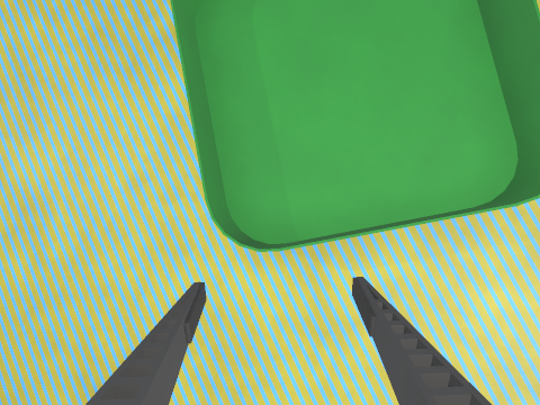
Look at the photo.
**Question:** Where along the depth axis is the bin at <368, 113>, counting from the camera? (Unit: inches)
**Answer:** 11.7in

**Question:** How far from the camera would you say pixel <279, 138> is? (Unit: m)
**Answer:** 0.308m

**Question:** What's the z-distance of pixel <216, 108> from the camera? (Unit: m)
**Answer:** 0.319m

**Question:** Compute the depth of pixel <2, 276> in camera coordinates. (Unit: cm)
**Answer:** 34.4cm

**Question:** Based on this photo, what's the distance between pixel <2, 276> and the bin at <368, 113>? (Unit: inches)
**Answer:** 17.5in

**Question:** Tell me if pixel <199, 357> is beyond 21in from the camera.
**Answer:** no

